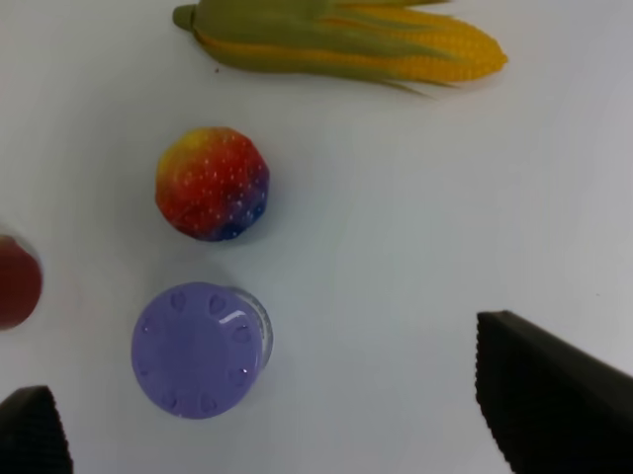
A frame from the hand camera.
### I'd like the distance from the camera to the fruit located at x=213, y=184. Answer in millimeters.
336 mm

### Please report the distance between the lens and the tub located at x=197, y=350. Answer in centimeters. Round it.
34 cm

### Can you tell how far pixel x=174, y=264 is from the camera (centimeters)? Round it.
41 cm

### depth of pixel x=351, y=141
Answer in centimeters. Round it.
38 cm

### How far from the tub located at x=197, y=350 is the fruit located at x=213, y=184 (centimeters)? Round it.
10 cm

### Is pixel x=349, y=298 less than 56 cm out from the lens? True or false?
true

